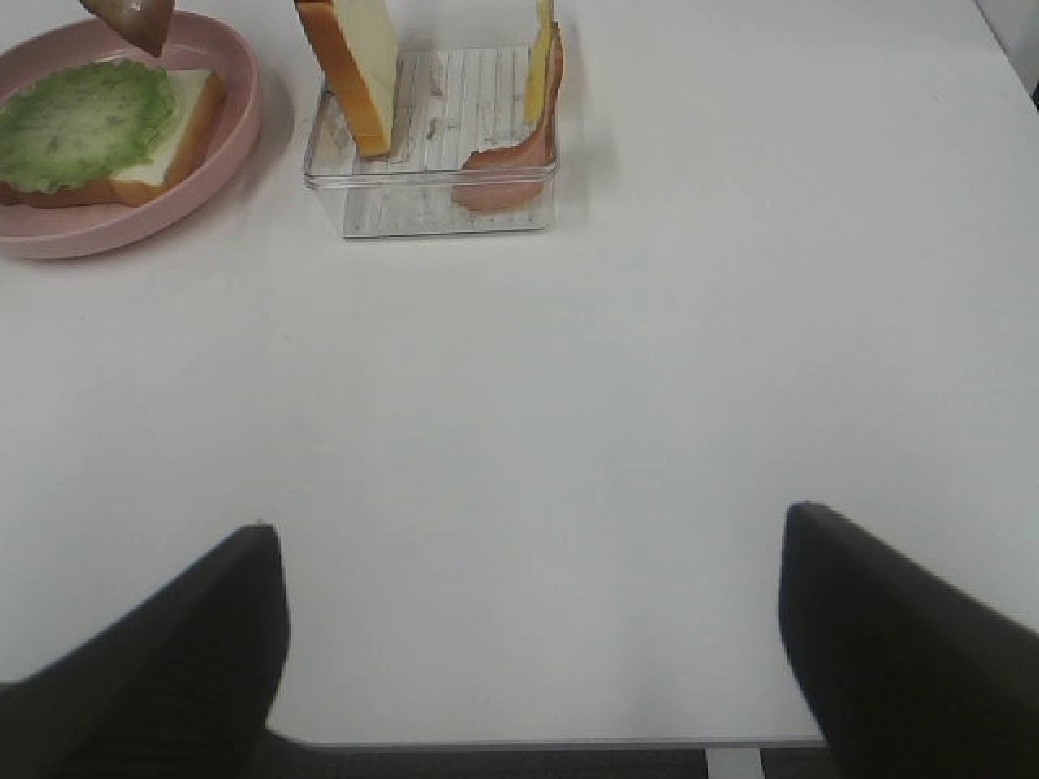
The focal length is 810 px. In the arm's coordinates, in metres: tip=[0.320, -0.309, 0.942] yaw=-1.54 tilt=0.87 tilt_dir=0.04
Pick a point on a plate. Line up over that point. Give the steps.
Plate: pixel (41, 234)
Where the gripper would land: (510, 716)
Gap right in the picture ≈ -0.265 m
Gap up in the picture ≈ 0.255 m
Picture right, in the arm's axes = (cos(yaw), sin(yaw)) = (cos(-1.54), sin(-1.54)) = (0.031, -1.000)
Picture up, in the arm's axes = (-sin(yaw), cos(yaw)) = (1.000, 0.031)
Move = gap right × picture right + gap up × picture up = -0.265 × (0.031, -1.000) + 0.255 × (1.000, 0.031) = (0.247, 0.273) m
New position = tip + move = (0.320, -0.309) + (0.247, 0.273) = (0.567, -0.036) m
Length of the move = √(0.247² + 0.273²) = 0.368 m
Lined up already (within 0.02 m)? 0.368 ≥ 0.02, so no
